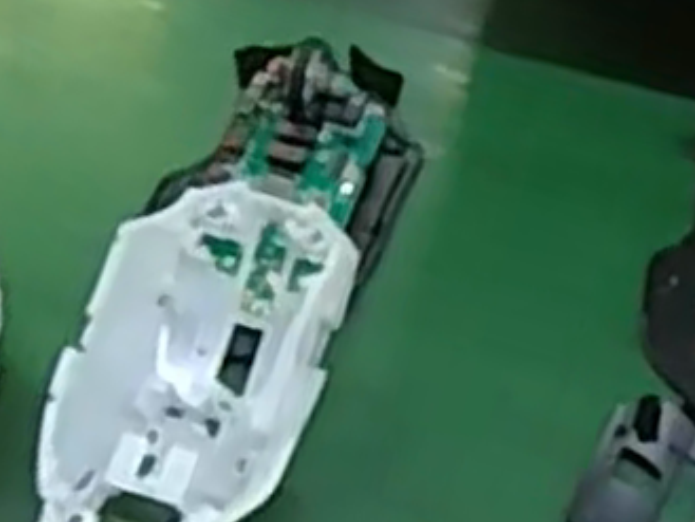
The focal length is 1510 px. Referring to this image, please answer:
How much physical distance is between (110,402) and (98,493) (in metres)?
0.026

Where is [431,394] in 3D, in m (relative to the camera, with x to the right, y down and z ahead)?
(0.025, 0.039, 0.454)

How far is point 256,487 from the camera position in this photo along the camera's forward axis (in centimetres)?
40.5

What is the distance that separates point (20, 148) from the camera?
529 millimetres

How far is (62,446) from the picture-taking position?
41.2 cm

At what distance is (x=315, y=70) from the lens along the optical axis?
49.3cm

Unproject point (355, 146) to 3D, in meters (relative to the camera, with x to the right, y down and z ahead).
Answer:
(0.003, -0.037, 0.489)

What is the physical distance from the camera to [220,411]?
17.26 inches

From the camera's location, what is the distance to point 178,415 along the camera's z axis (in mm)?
439

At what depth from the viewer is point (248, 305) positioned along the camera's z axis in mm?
454

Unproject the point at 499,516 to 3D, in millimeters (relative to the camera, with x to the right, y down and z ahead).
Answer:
(44, 73, 438)

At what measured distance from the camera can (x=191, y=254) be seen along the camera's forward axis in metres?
0.449

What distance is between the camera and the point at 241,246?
0.448 metres
